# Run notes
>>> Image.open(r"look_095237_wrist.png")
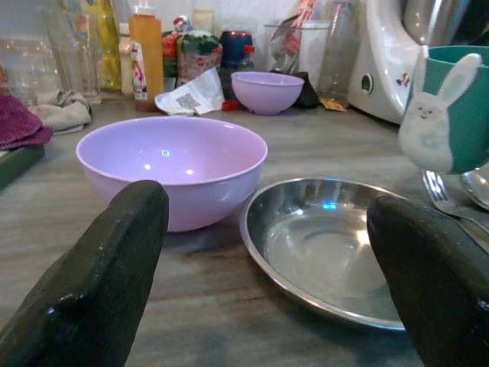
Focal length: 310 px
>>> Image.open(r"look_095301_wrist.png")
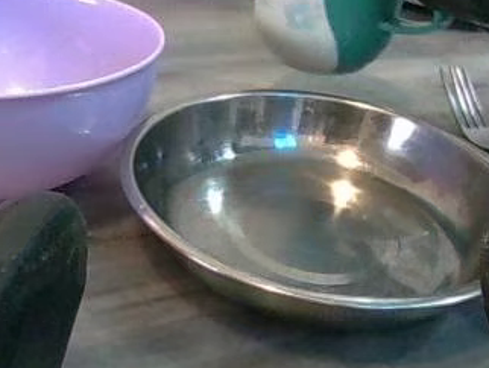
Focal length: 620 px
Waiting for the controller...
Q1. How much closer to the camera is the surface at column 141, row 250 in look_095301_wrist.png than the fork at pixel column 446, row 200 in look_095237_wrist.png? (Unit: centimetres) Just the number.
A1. 8.8

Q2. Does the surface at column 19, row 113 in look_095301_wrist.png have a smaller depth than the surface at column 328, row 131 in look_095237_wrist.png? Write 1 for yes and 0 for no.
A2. 1

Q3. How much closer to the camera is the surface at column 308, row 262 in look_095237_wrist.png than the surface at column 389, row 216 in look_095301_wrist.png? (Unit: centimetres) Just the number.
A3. 4.6

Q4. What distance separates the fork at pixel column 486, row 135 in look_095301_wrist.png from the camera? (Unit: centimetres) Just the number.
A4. 36.5

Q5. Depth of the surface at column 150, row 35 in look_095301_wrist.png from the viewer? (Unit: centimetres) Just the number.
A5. 27.3

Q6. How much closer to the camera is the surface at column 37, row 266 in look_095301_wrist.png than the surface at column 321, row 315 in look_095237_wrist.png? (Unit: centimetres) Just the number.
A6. 9.2

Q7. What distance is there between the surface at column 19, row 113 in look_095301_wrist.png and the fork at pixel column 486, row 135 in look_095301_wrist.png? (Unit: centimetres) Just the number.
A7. 27.2

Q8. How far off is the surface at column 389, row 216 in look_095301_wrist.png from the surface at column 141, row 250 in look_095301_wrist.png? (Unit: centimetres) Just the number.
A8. 10.9

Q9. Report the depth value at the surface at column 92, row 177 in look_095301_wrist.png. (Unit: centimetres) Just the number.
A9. 27.0

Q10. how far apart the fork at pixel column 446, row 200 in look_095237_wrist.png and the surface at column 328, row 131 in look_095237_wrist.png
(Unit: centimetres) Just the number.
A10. 23.7

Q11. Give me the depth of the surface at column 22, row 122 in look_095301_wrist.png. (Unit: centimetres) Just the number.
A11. 20.3

